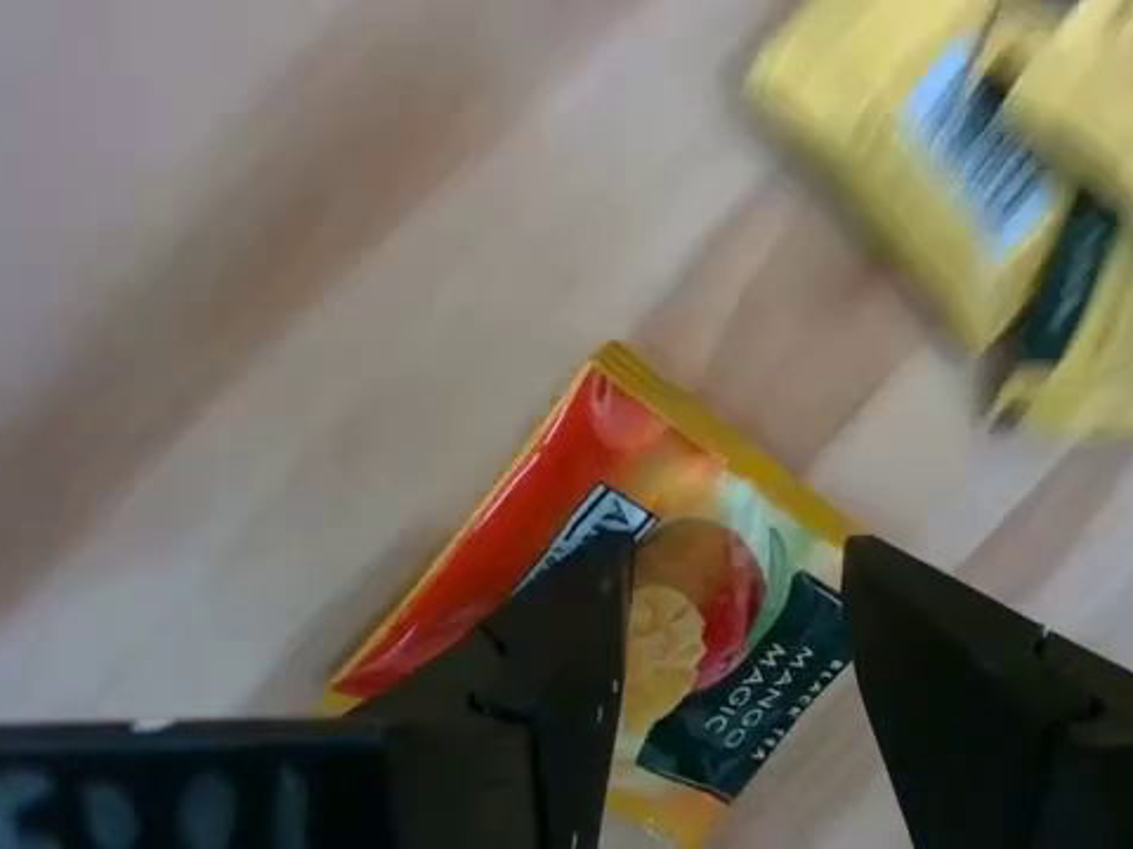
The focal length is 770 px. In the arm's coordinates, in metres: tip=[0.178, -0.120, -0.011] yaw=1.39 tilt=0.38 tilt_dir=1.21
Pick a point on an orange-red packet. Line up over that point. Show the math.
Orange-red packet: pixel (716, 595)
Where the gripper would land: (740, 564)
Offset right in the picture ≈ -0.006 m
Offset up in the picture ≈ 0.001 m
Picture right, in the arm's axes = (cos(yaw), sin(yaw)) = (cos(1.39), sin(1.39)) = (0.180, 0.984)
Picture up, in the arm's axes = (-sin(yaw), cos(yaw)) = (-0.984, 0.180)
Move = offset right × picture right + offset up × picture up = -0.006 × (0.180, 0.984) + 0.001 × (-0.984, 0.180) = (-0.002, -0.006) m
Goal = tip + move = (0.178, -0.120) + (-0.002, -0.006) = (0.176, -0.126) m
Distance to move = √((-0.002)² + (-0.006)²) = 0.006 m
Lined up before moving (within 0.02 m)? 0.006 < 0.02, so yes
